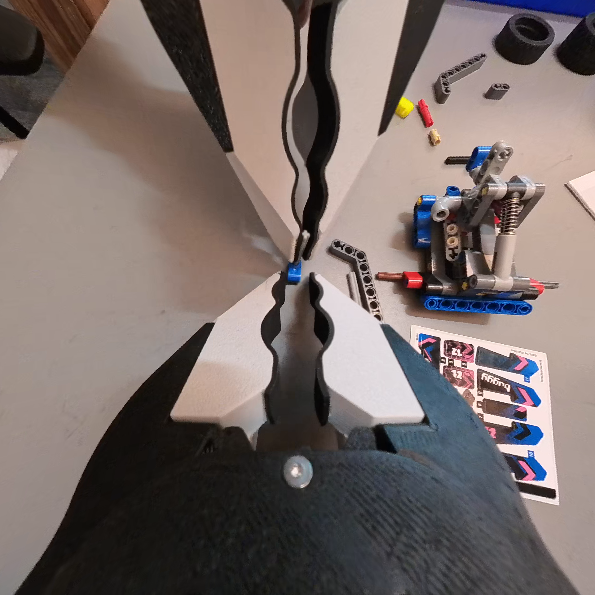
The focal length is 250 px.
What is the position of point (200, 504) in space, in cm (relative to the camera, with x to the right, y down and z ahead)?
(-1.7, 3.7, 4.5)

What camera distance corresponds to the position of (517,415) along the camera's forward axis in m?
0.143

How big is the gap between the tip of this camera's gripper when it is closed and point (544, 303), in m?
0.162

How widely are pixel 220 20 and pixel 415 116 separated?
0.192m

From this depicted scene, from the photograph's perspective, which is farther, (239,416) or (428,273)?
(428,273)

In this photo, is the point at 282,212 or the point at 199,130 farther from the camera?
the point at 199,130

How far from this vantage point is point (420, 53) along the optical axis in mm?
86

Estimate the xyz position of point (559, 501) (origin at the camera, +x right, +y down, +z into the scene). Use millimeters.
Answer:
(138, 108, 132)

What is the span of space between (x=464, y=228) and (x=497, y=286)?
3.6cm

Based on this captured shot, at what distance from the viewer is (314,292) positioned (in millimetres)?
125

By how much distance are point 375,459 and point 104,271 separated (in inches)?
6.73

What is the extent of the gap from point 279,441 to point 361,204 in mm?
157

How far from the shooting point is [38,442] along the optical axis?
0.405 ft

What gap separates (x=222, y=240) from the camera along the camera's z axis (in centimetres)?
16.0

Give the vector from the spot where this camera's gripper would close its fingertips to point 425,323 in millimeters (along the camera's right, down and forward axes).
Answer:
(79, 30, 2)

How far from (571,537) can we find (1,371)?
12.10 inches

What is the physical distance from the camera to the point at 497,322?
0.157m

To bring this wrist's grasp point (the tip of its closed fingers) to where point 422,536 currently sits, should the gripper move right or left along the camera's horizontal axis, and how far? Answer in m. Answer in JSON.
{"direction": "right", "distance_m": 0.021}

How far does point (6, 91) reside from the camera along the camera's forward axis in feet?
3.381

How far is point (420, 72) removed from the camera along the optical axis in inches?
8.44

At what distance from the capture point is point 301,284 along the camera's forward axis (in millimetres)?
156

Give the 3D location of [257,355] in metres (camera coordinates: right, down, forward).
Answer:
(-0.013, 0.019, 0.080)

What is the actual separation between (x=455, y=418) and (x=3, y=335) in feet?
0.699

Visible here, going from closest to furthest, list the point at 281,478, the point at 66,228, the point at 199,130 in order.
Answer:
the point at 281,478, the point at 66,228, the point at 199,130

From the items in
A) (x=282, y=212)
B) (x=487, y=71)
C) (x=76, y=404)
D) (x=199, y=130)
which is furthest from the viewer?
(x=487, y=71)

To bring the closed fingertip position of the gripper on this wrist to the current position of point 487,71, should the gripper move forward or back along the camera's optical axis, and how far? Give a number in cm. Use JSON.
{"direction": "forward", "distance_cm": 6.8}

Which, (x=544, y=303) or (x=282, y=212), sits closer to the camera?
(x=282, y=212)
